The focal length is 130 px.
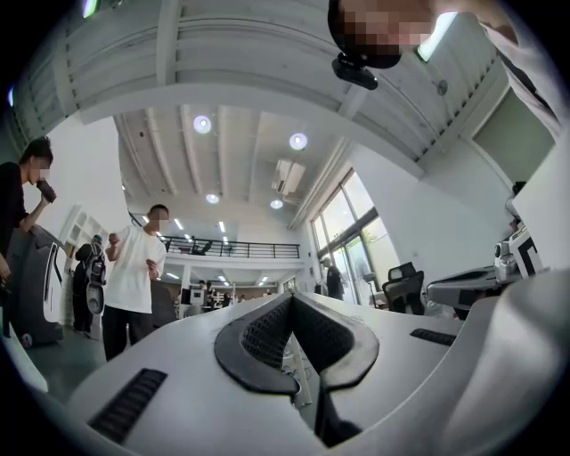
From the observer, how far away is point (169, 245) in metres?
4.98

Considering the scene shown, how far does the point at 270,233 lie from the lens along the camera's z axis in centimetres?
647.2

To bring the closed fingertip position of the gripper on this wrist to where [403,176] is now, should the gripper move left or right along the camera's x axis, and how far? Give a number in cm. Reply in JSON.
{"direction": "right", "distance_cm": 230.7}

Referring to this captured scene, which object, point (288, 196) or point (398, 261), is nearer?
point (398, 261)

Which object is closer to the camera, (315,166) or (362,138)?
(362,138)

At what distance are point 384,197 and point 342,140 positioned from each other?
6.786 ft

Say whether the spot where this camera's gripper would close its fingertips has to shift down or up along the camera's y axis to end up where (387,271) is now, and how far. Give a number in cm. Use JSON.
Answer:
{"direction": "down", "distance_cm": 96.3}

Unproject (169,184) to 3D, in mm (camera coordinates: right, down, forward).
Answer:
(-5505, -1978, 4931)

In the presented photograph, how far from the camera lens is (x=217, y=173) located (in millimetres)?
5336

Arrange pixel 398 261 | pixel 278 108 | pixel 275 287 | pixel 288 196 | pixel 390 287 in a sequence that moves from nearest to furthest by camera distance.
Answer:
pixel 278 108, pixel 390 287, pixel 398 261, pixel 288 196, pixel 275 287

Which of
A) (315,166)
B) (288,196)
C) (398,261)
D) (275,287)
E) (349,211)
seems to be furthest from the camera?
(275,287)

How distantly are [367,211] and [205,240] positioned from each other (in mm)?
6494

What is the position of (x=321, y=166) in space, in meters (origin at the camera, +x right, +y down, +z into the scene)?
(1.234, -2.210, 4.622)

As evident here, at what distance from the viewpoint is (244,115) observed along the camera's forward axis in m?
3.51

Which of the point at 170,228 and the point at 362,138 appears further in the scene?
the point at 170,228

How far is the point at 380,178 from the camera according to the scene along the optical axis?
8.734ft

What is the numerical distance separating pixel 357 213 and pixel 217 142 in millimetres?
5443

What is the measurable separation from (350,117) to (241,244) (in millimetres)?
5844

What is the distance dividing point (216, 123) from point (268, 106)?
4194 mm

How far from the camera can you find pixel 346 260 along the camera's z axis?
4015 millimetres

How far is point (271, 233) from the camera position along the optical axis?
6488mm

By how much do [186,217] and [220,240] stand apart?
2079 millimetres

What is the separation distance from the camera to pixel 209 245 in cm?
560.6

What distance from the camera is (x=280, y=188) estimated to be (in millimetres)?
4691

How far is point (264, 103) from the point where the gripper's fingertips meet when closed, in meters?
1.44

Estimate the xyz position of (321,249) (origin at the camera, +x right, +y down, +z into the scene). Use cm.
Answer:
(130.8, 87.7, 510.2)

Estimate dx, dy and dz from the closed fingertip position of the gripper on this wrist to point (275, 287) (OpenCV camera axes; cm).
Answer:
(-69.2, 322.9, 687.9)
